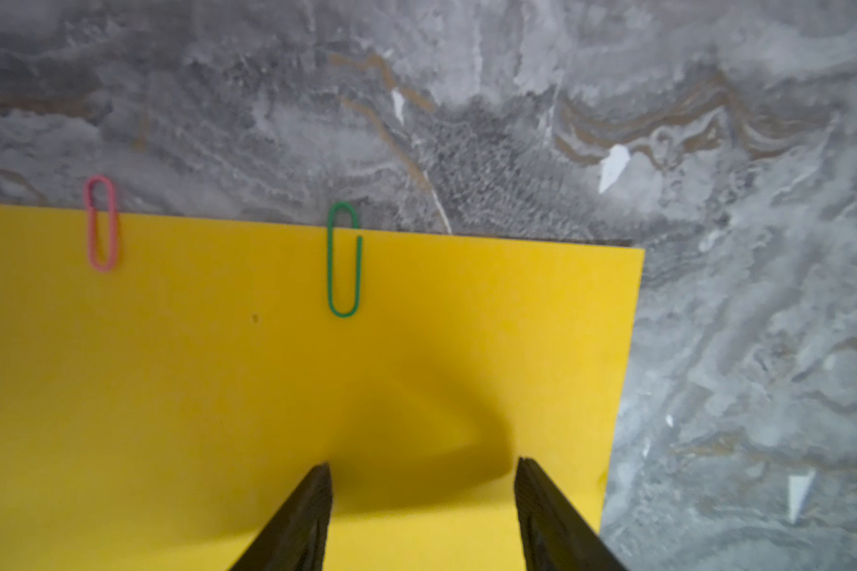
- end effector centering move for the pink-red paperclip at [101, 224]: 7.9 centimetres to the left, 6.7 centimetres up
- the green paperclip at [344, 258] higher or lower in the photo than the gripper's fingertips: Higher
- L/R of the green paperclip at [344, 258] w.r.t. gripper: Left
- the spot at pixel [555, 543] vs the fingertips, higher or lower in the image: Lower
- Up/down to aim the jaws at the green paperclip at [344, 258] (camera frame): Up
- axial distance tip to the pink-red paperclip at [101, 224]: 1.5 centimetres
